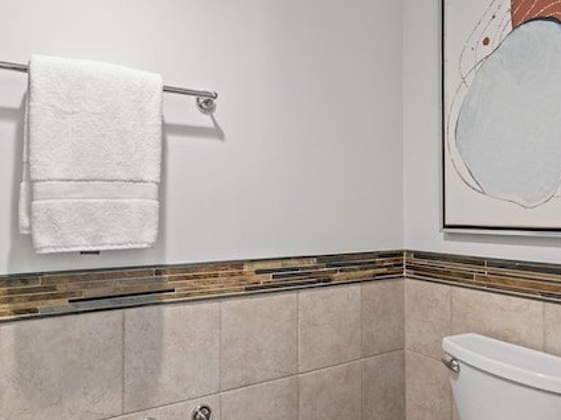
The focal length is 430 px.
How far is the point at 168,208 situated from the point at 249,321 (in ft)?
1.48

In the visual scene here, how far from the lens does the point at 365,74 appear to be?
1701 mm

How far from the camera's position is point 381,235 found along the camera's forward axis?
1.73m

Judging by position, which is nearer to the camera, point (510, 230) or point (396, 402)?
point (510, 230)

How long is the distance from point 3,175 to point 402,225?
1.43 m

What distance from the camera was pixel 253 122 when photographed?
55.2 inches

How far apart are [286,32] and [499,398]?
4.24ft

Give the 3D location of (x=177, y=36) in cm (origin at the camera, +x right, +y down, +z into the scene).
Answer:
(-30, -51, 126)

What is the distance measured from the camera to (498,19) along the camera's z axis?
4.85 feet

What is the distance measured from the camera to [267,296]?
4.61 ft

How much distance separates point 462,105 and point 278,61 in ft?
2.16

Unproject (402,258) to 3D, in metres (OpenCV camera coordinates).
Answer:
(0.49, 0.20, 1.78)

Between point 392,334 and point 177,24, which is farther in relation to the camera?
point 392,334

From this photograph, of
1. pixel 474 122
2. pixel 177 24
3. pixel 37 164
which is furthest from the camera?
pixel 474 122

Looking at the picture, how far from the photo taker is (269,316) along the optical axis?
1.40 metres

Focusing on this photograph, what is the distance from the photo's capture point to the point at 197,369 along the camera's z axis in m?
1.26

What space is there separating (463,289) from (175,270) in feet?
3.31

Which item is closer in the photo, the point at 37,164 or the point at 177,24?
the point at 37,164

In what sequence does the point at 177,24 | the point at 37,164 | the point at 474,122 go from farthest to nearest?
the point at 474,122 > the point at 177,24 > the point at 37,164

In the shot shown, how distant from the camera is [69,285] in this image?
107 cm

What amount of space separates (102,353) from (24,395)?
0.20m

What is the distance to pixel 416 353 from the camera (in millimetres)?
1716

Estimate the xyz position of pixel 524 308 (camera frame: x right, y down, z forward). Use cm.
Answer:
(75, 31, 140)
